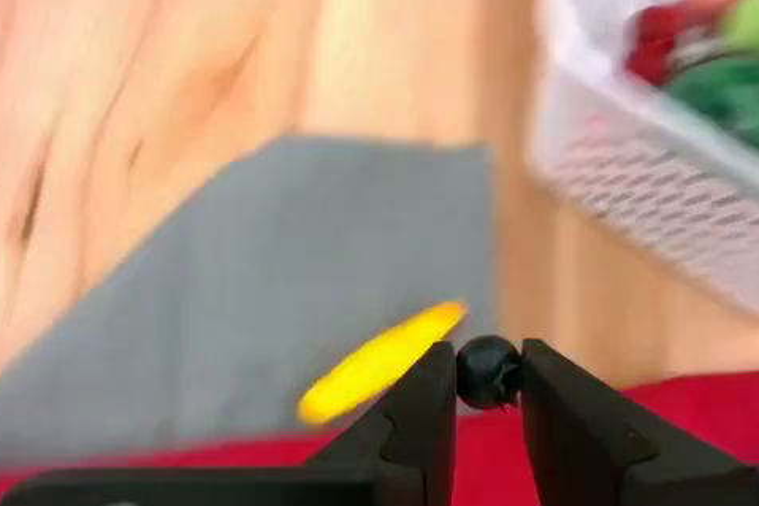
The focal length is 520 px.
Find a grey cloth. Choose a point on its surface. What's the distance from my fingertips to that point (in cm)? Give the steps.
Where the fingertips would meet: at (485, 364), depth: about 11.0 cm
Grey cloth: at (243, 286), depth: about 19.3 cm
Forward = object depth - fingertip depth = 19.3 - 11.0 = 8.3 cm
Right of the fingertips: about -8.3 cm
Down from the fingertips: about -1.5 cm
Total distance = sqrt(forward^2 + right^2 + down^2) = sqrt(8.3^2 + (-8.3)^2 + (-1.5)^2) = 11.8 cm
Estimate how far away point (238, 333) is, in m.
0.19
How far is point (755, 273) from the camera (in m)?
0.17
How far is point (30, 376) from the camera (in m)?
0.18
